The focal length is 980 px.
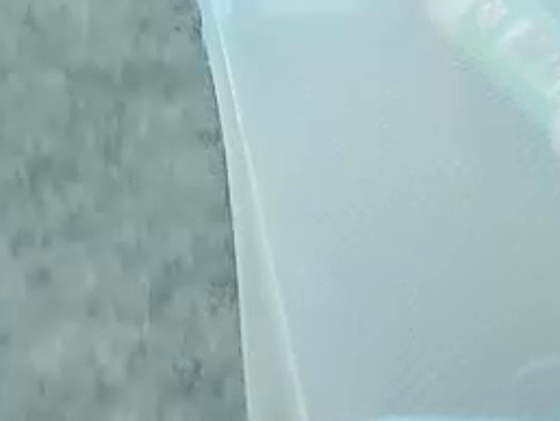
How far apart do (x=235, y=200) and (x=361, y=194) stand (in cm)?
3.1

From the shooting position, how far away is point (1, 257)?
0.795 feet

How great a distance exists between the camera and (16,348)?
0.744ft

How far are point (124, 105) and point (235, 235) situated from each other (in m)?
0.056

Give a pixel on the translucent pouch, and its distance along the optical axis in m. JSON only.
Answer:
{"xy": [552, 320], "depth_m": 0.202}

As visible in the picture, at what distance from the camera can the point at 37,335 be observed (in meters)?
0.228

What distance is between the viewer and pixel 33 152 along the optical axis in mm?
262

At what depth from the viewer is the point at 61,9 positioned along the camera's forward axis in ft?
0.963

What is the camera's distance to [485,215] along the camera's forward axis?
220 millimetres

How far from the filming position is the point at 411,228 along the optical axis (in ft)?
0.719

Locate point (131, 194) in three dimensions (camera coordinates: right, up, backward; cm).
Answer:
(-3.7, 0.4, -25.1)

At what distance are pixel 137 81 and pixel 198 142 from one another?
0.028 meters

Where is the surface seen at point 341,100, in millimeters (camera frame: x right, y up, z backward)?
(15, 27, -245)

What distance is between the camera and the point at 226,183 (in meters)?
0.249
